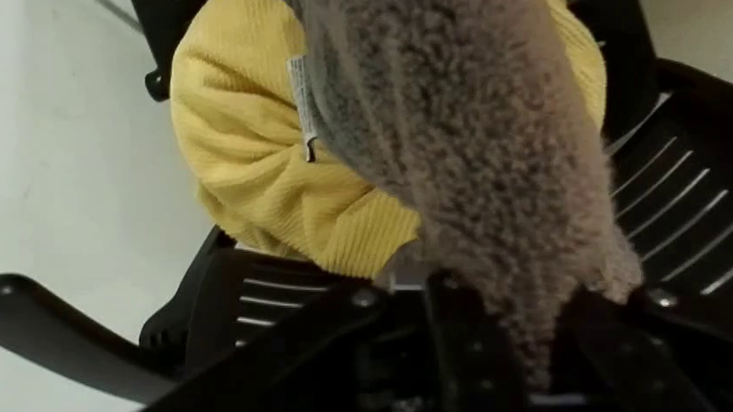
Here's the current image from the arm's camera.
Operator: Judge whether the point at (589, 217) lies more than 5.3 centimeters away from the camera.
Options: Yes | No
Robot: Yes
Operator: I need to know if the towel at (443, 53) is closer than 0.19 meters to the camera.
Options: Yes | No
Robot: Yes
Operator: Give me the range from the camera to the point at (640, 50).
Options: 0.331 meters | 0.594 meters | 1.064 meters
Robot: 0.594 meters
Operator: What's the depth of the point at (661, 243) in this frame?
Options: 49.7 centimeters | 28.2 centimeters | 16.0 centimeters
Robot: 49.7 centimeters
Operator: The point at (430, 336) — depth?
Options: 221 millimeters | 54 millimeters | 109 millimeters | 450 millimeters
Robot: 109 millimeters
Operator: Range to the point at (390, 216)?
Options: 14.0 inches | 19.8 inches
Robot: 19.8 inches
